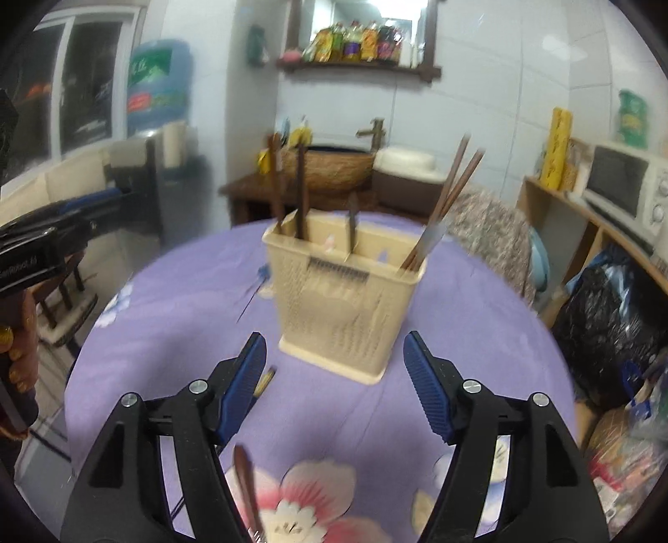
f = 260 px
Q: How far from the camera would you say the surface at column 342, row 278 is?
A: Looking through the camera, the surface at column 342, row 278 is about 8.3 in away.
Q: For this image, is the surface at column 370, row 266 less than 6 in away from the camera?
A: No.
Q: Is the distance from the camera to the surface at column 225, row 178 smaller than the distance from the camera to the surface at column 171, row 402?
A: No.
Q: What's the length of the vector from the surface at column 467, row 119 to the surface at column 360, row 252?
A: The actual distance between the surface at column 467, row 119 and the surface at column 360, row 252 is close to 42.6 in.
Q: Estimate how far from the lens the surface at column 503, row 180 is.
A: The depth of the surface at column 503, row 180 is 38.8 in.
Q: How far off is the surface at column 360, row 252 from whoever took this picture?
A: Along the camera's viewing axis, the surface at column 360, row 252 is 10.5 in out.
